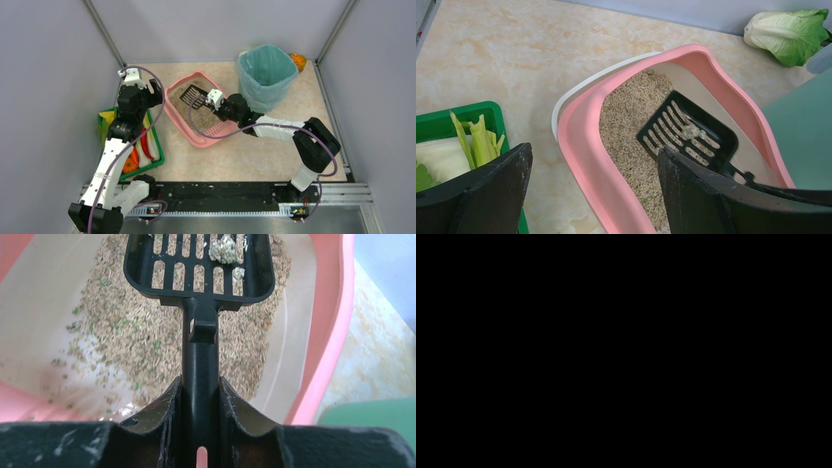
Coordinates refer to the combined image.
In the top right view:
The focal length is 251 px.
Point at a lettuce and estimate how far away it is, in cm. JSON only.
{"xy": [791, 29], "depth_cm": 53.8}
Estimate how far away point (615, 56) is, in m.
0.52
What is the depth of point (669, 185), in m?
0.12
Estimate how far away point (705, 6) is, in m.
0.57
